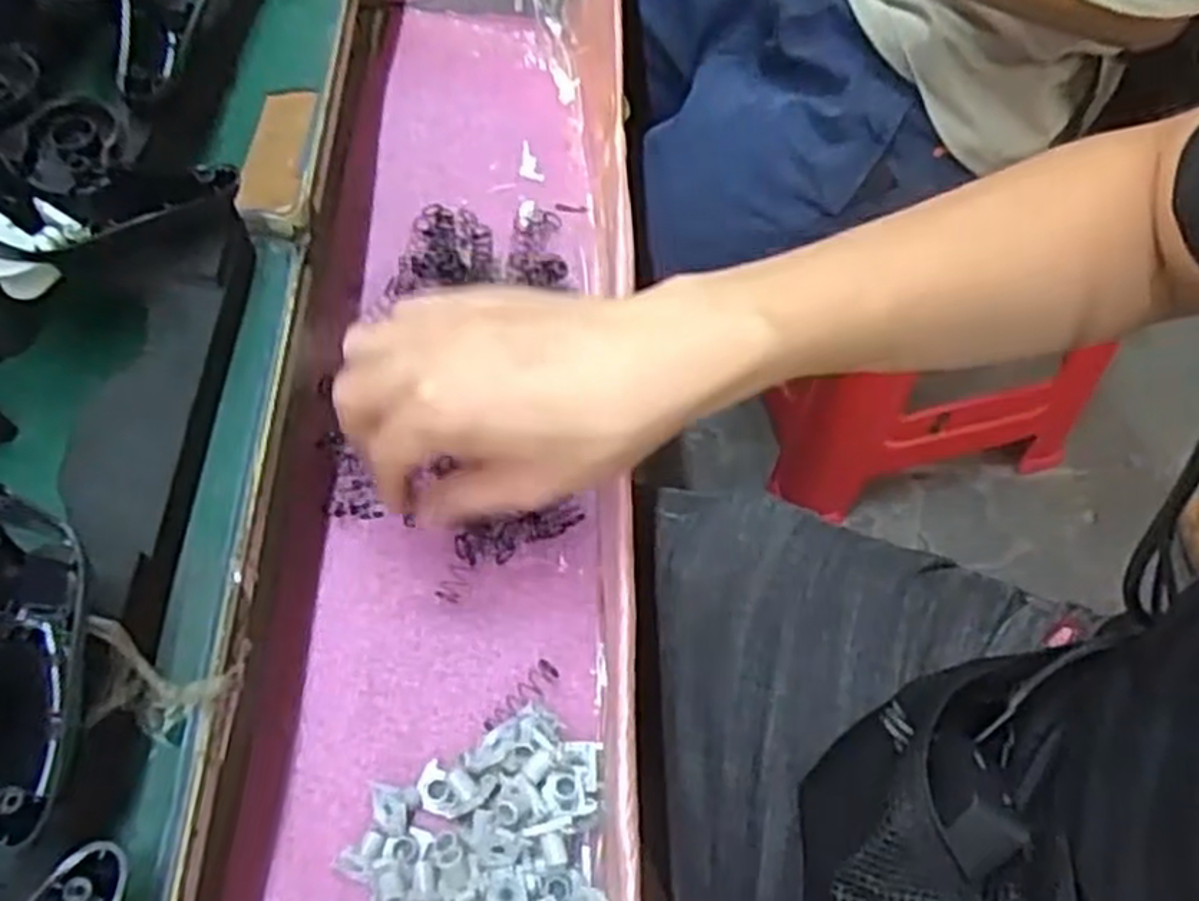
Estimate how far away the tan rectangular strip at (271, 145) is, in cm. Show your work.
Edges: (286, 91), (265, 214)
Actual size ≈ 5.9 cm
Size in the image = √((286 - 265)² + (214 - 91)²) = 125 px
Focal length ≈ 980 px
Depth = focal length · actual size / size in the image = 980 · 5.9 / 125 = 46.3 cm
